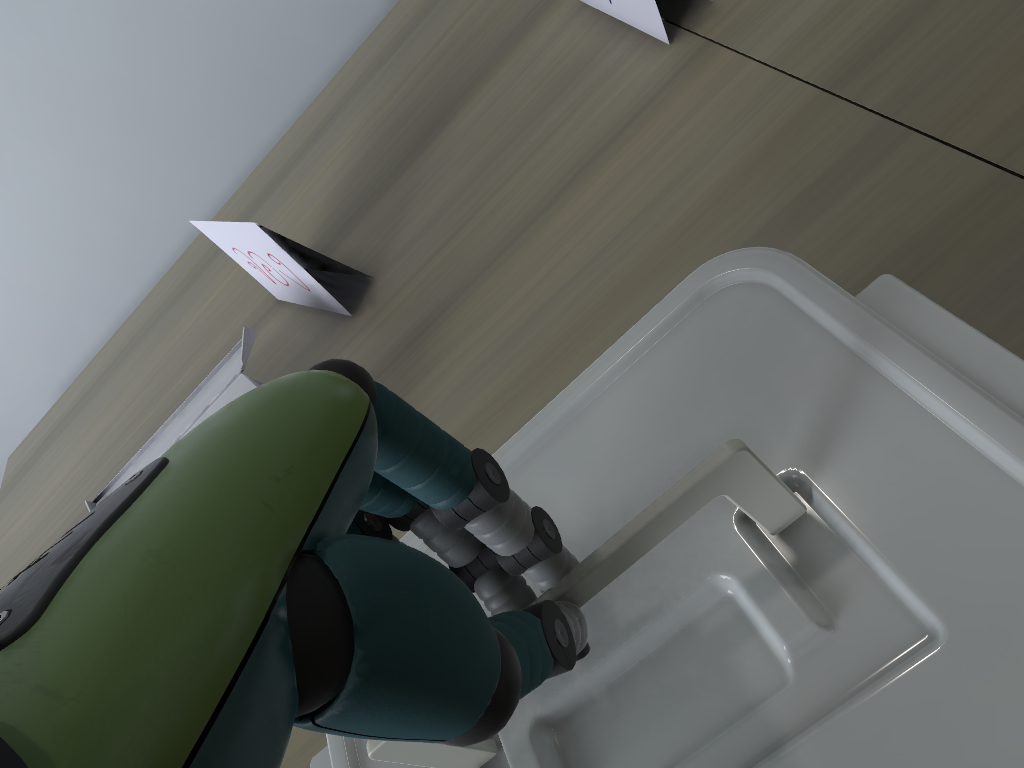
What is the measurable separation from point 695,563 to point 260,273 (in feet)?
2.162

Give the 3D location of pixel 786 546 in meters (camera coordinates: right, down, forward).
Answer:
(0.081, 0.048, 0.198)

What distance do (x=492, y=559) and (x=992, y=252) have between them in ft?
0.959

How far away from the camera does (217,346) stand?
2.817ft

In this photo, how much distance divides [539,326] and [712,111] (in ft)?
0.649

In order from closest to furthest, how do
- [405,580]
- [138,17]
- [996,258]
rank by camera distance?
[405,580] < [996,258] < [138,17]

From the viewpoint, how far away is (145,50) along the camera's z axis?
103.5 centimetres

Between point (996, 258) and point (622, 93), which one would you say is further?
point (622, 93)

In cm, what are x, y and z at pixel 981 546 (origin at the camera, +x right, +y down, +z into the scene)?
(11.6, 4.0, 16.6)

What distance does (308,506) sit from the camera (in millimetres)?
101

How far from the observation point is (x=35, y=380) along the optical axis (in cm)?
129.5

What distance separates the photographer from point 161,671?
7.1 cm

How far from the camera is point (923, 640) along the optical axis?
0.554 feet

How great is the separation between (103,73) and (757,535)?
3.962 ft

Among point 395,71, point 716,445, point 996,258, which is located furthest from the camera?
point 395,71

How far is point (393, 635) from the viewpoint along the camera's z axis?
9.6cm

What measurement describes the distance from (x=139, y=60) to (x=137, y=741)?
123.6 centimetres

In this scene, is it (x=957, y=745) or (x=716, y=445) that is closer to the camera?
(x=957, y=745)

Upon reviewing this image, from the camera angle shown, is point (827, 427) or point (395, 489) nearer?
point (395, 489)

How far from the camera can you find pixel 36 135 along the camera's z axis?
105.2cm

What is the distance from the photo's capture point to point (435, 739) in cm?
11.5

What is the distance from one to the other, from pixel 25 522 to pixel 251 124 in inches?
28.77

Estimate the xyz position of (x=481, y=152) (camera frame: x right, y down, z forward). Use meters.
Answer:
(-0.030, -0.228, 0.661)
